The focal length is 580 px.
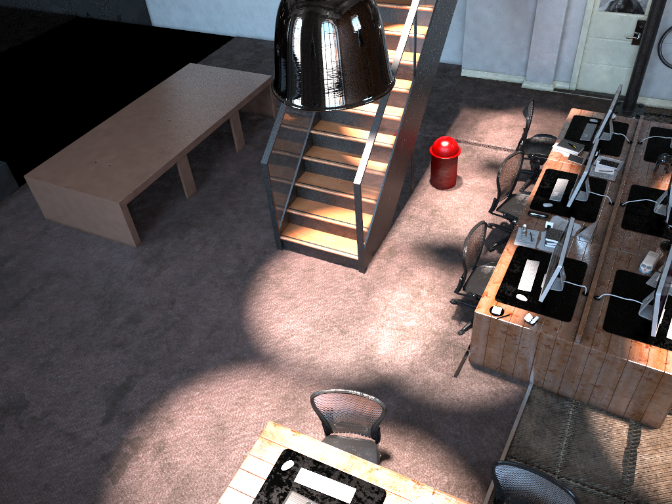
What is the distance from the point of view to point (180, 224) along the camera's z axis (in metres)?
7.81

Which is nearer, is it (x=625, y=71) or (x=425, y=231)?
(x=425, y=231)

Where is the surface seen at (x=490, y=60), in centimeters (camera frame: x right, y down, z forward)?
(270, -334, 1016)

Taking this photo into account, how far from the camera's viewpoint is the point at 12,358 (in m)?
6.27

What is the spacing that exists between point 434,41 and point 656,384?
459cm

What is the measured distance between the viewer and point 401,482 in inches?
164

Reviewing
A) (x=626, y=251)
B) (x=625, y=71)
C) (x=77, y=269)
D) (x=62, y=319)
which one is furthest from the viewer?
(x=625, y=71)

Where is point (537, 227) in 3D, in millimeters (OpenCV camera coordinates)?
(2122, -260, 6139)

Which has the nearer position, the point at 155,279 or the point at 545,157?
the point at 155,279

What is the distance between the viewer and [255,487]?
422 cm

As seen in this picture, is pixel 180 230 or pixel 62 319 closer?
pixel 62 319

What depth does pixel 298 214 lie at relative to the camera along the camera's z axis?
7.11 metres

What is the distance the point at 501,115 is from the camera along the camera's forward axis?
30.7ft

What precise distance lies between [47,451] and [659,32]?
9.58 metres

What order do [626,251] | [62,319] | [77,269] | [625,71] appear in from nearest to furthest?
[626,251] → [62,319] → [77,269] → [625,71]

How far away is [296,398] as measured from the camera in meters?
5.63

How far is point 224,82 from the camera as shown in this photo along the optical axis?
367 inches

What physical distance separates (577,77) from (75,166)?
790 cm

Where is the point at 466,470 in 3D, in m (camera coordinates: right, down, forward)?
(1.11, 1.87, 4.96)

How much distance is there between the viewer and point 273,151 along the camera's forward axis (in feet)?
21.6

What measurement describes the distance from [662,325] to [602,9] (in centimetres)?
593

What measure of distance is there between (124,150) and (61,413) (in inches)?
147

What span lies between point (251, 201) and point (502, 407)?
14.4 ft
